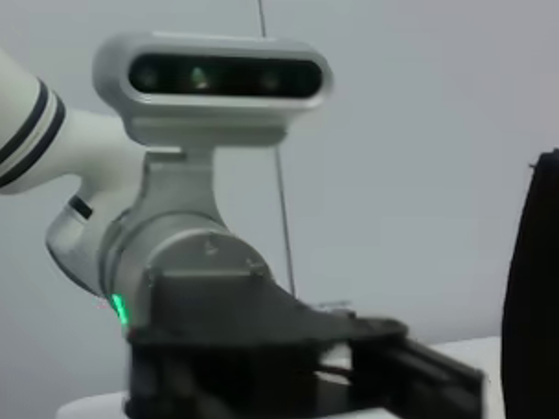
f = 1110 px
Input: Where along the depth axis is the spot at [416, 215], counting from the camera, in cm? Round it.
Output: 91cm
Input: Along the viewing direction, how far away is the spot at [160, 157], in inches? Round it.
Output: 22in
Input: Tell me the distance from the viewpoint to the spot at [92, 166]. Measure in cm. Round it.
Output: 64cm
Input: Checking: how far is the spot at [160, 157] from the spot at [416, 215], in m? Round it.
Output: 0.40m
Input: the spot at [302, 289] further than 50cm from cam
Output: yes
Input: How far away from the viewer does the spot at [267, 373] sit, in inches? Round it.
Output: 17in
